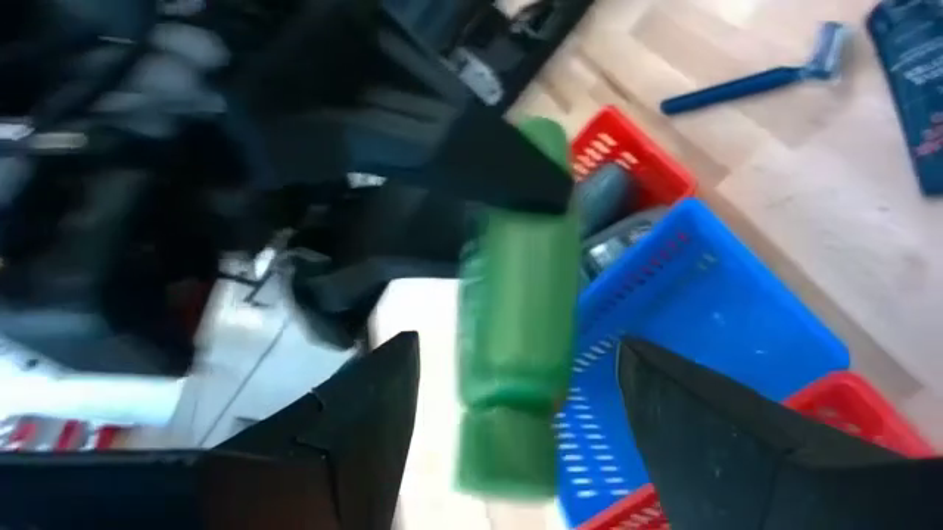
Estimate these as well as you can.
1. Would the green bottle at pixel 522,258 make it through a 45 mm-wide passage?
yes
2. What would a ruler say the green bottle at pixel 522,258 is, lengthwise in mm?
59 mm
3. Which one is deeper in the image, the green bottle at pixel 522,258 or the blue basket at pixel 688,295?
the blue basket
